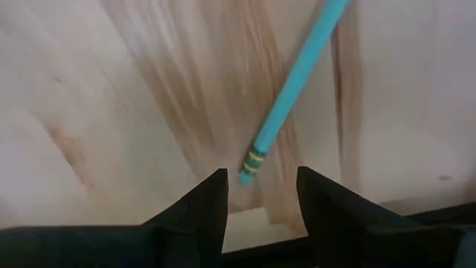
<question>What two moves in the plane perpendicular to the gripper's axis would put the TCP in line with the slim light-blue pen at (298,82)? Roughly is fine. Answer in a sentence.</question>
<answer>The sideways and vertical offset from the gripper's axis to the slim light-blue pen at (298,82) is 2 centimeters to the right and 4 centimeters up.</answer>
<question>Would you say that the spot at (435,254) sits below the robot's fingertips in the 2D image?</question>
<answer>Yes.</answer>
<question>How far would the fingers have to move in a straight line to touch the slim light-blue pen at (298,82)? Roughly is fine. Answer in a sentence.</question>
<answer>Distance from the claw tips to the slim light-blue pen at (298,82) is estimated at 5 centimeters.</answer>
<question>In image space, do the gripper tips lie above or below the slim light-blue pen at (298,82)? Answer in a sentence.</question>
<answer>In the picture, the gripper tips are below the slim light-blue pen at (298,82).</answer>
